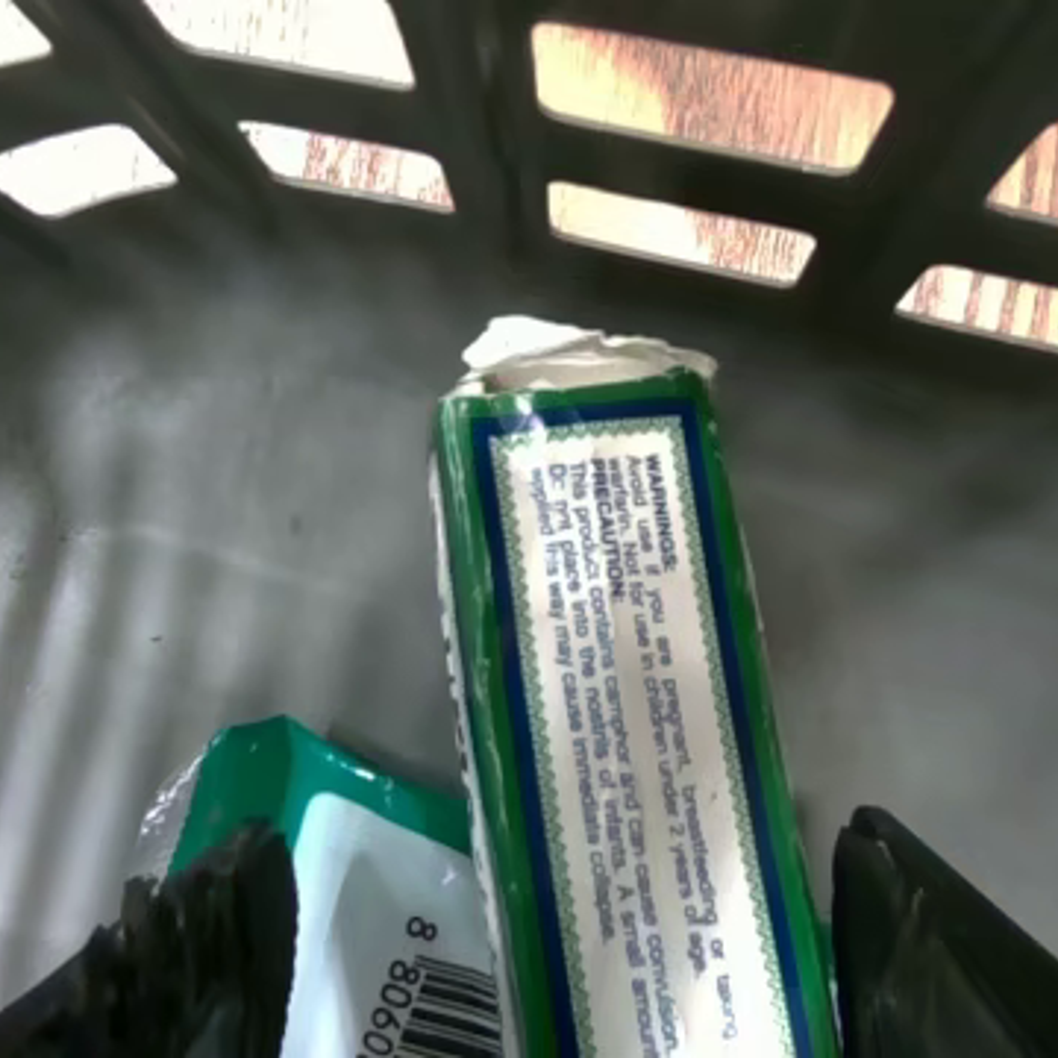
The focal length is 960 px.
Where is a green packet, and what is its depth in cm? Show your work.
Position in the image: (662, 956)
Edges: (462, 720), (761, 672)
Size in the image = sqrt((761 - 462)^2 + (720 - 672)^2) = 303 px
True size ≈ 2.6 cm
Distance = focal length * true size / size in the image = 960 * 2.6 / 303 = 8.2 cm
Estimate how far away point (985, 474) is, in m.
0.11
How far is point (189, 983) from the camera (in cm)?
6.6
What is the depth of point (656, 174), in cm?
8.1
